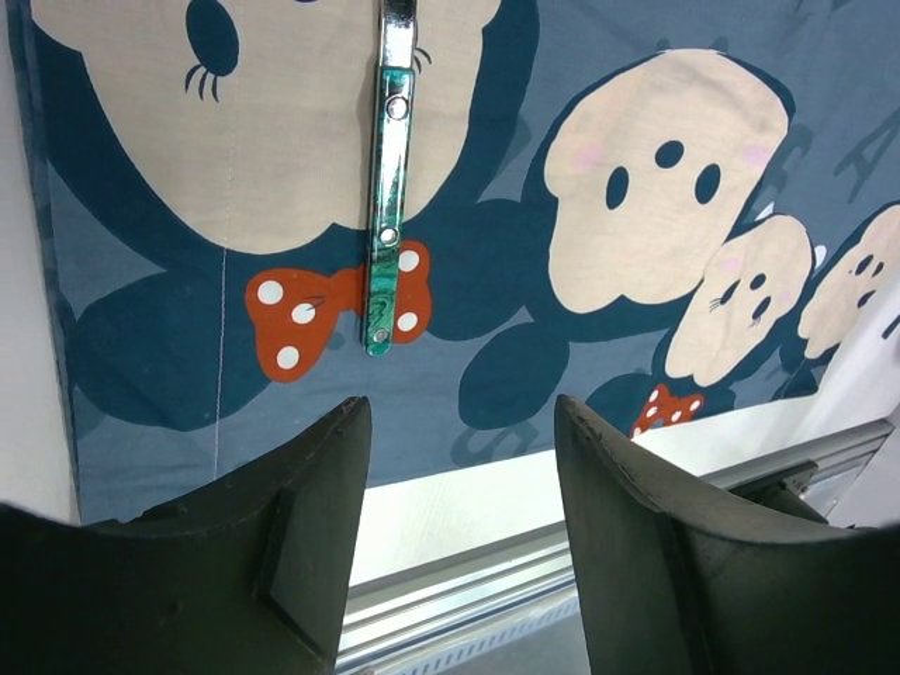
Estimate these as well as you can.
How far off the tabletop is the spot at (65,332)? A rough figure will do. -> 0 mm
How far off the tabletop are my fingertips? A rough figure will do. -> 90 mm
